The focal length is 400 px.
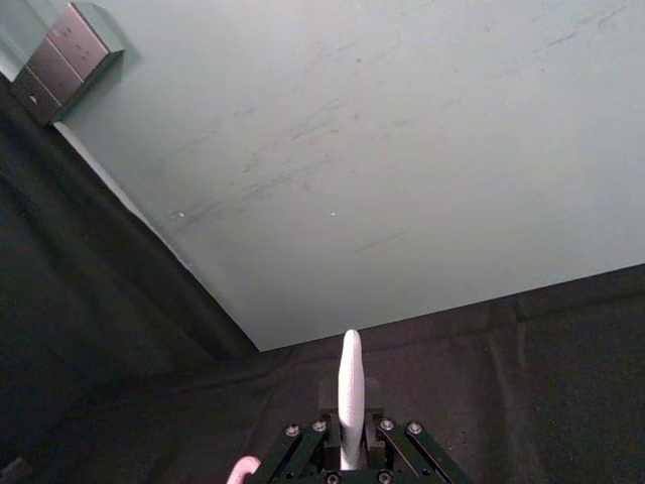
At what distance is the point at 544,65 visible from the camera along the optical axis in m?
0.533

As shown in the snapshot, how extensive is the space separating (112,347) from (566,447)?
890mm

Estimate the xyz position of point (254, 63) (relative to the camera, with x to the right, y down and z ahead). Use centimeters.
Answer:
(-11.0, -29.3, 64.3)

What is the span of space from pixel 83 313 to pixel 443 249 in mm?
762

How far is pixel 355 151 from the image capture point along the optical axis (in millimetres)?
680

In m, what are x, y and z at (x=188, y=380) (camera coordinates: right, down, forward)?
(-0.208, 0.216, 0.619)

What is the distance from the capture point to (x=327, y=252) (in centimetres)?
81.8

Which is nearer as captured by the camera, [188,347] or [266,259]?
[266,259]

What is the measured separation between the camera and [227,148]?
750 mm

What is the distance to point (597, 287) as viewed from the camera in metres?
0.335

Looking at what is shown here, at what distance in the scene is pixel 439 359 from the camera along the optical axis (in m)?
0.369

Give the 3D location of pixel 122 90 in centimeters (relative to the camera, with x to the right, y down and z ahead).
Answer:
(-37.6, -28.7, 74.2)

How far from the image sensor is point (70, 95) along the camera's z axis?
0.735 m

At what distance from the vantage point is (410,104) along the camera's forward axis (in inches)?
24.05

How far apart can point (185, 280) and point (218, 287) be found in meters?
0.083

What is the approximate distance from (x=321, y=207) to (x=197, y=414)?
41.4cm

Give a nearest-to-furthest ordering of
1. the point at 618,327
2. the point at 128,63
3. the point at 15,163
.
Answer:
the point at 618,327 → the point at 128,63 → the point at 15,163

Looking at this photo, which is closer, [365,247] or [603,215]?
[603,215]

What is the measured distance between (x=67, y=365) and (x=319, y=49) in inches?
31.43

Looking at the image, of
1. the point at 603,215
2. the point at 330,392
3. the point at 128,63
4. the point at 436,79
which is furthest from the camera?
the point at 128,63

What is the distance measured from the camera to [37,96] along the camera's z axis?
29.84 inches

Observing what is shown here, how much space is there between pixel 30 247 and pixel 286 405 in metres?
0.677
